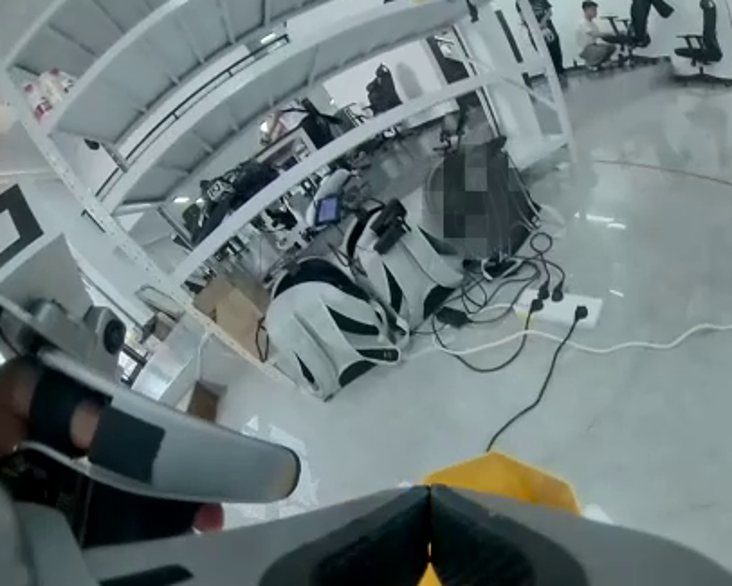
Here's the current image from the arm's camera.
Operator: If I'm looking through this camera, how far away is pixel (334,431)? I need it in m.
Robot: 0.851 meters
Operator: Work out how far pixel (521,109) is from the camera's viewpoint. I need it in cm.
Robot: 157.5 centimeters
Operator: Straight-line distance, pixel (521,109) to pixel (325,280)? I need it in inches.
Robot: 71.2 inches
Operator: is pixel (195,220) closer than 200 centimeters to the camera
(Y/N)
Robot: Y
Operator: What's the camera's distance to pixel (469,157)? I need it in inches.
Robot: 33.6 inches
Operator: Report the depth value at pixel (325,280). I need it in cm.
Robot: 96.7 centimeters
